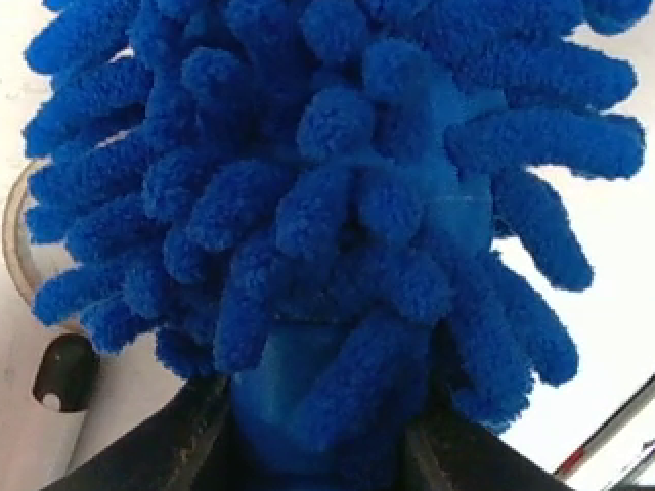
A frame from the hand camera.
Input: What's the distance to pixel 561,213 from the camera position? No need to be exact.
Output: ~0.12 metres
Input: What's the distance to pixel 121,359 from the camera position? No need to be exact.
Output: ~0.37 metres
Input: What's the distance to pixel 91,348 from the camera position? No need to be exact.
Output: ~0.36 metres
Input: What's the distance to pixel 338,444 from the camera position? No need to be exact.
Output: ~0.10 metres
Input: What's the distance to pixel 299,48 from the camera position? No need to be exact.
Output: ~0.10 metres
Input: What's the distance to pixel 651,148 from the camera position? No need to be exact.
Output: ~0.33 metres
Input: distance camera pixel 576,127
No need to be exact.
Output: ~0.11 metres
